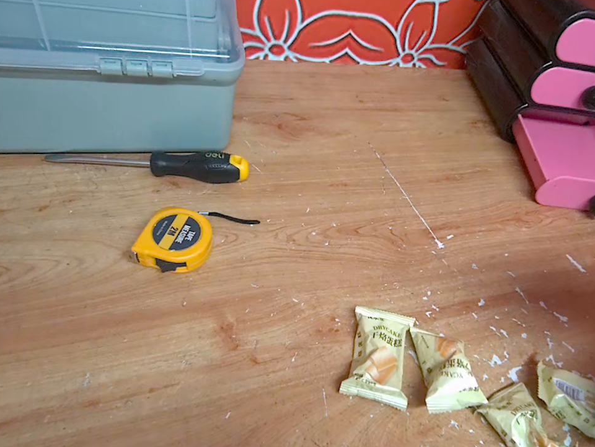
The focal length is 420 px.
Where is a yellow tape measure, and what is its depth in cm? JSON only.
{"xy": [173, 247], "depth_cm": 36.2}
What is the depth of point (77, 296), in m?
0.338
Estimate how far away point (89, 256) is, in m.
0.362
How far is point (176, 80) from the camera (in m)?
0.382
